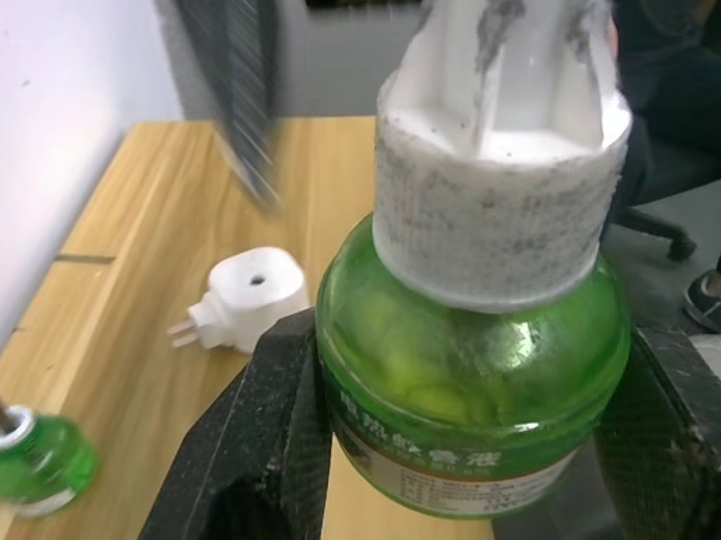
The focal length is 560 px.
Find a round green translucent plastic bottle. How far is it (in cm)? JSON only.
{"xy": [463, 410], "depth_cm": 6.1}
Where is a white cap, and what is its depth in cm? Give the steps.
Pixel: (504, 118)
Endpoints: (377, 122), (628, 131)
Size in pixels = √((628 − 377)² + (131 − 122)²) = 251 px
True size ≈ 2.4 cm
Depth = focal length × true size / size in pixels = 560 × 2.4 / 251 = 5.4 cm
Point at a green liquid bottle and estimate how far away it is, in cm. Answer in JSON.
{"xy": [39, 463], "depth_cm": 24.9}
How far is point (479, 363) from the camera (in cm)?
6.1
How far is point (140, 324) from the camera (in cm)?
34.7
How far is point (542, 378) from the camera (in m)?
0.06
